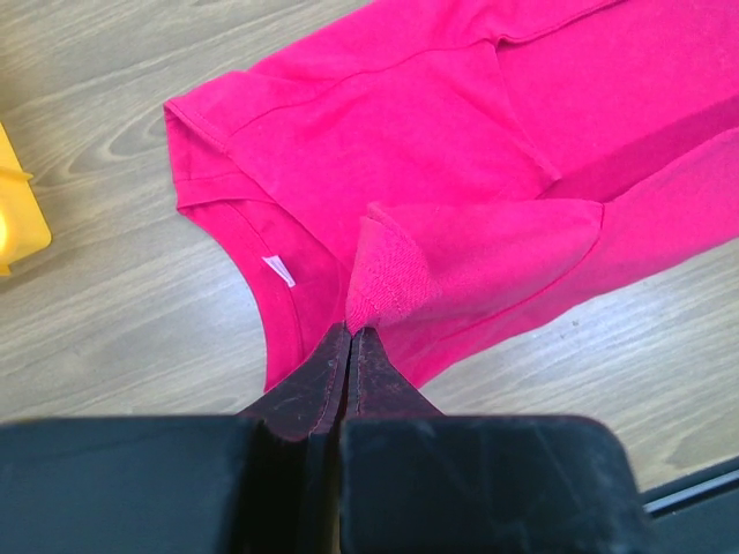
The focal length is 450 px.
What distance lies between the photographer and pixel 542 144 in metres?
0.329

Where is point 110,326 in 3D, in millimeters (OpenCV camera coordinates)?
(-201, 32, 343)

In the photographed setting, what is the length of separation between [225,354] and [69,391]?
0.126m

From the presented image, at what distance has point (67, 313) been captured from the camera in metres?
0.344

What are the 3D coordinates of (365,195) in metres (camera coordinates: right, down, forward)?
(-0.005, -0.064, 0.329)

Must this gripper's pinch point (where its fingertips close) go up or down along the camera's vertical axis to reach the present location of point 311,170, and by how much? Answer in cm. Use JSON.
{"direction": "up", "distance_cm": 9.9}

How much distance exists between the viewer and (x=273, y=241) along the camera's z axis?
33.4 cm

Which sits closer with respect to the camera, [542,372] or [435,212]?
[435,212]

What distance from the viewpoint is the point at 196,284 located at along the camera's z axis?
1.117ft

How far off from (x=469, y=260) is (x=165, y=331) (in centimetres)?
23.6

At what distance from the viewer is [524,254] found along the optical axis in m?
0.252

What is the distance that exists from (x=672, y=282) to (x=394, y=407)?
1.091 feet

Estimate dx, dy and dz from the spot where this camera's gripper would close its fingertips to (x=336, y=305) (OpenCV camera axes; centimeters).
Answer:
(-2.0, 0.0, 18.1)

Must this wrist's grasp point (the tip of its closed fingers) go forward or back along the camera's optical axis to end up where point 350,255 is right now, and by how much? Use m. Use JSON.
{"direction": "forward", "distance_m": 0.177}

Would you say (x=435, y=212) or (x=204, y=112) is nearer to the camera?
(x=435, y=212)

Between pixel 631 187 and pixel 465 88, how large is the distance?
0.139 meters

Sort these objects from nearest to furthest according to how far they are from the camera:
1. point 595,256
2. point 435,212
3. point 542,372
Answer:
1. point 435,212
2. point 595,256
3. point 542,372

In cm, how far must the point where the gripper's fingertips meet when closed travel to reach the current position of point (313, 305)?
18.9

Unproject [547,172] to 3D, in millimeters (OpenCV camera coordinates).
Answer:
(123, -78, 315)

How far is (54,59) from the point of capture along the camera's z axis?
340 millimetres

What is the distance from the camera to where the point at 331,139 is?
0.329 meters

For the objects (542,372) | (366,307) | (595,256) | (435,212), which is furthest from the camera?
(542,372)

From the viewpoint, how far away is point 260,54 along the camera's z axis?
13.24 inches

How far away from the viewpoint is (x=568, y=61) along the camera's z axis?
0.327 meters

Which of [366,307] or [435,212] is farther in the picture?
[435,212]
